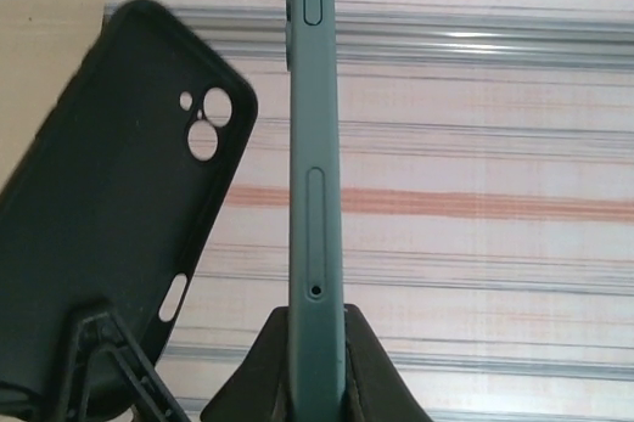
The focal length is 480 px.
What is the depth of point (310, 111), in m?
0.081
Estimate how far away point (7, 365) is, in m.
0.145
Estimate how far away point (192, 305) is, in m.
0.684
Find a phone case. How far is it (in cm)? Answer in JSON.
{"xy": [107, 208], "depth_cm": 16.9}
